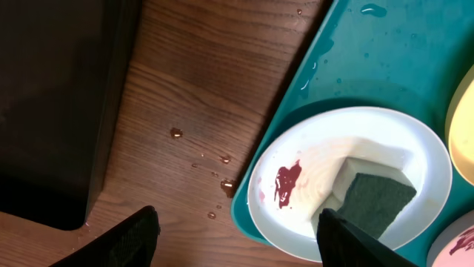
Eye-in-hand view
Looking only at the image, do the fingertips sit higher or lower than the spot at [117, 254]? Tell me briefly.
In the image, the fingertips appear higher than the spot at [117, 254].
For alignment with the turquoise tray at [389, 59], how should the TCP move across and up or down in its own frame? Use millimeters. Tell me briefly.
Move 124 millimeters right and 41 millimeters up.
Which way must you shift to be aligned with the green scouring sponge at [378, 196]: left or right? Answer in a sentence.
With respect to the fingers, the green scouring sponge at [378, 196] is located on the right.
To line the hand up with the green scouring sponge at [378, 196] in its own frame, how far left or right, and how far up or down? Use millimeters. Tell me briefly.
It's 125 millimeters right and 71 millimeters down.
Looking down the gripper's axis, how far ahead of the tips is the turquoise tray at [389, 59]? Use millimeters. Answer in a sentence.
Measured along the approach axis, the fingertips are short of the turquoise tray at [389, 59] by 131 millimeters.
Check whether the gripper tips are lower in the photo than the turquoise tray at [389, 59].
Yes.
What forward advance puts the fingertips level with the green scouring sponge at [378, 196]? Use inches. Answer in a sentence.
In the pointing direction, the distance still to close between the jaws and the green scouring sponge at [378, 196] is 3.8 inches.
